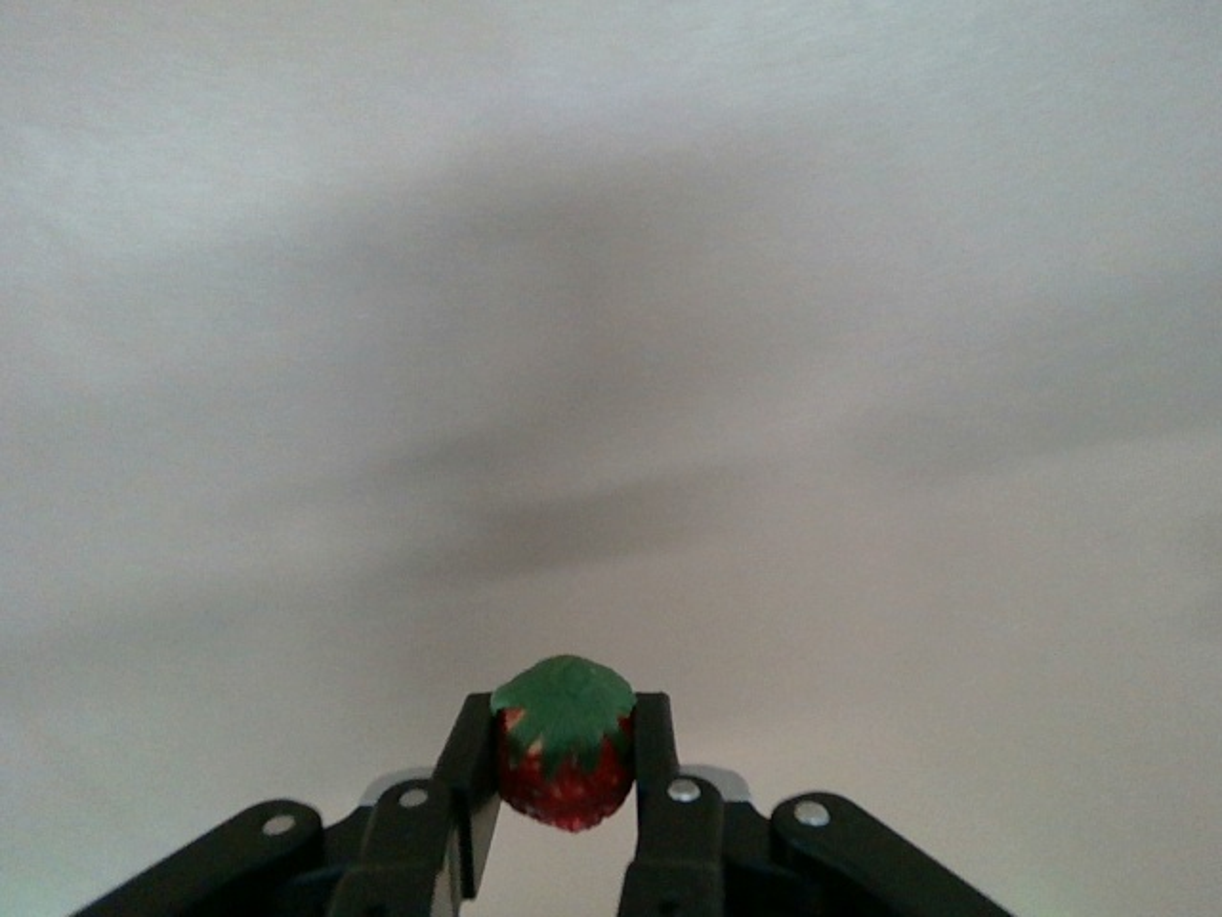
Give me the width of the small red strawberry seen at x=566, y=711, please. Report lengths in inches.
1 inch
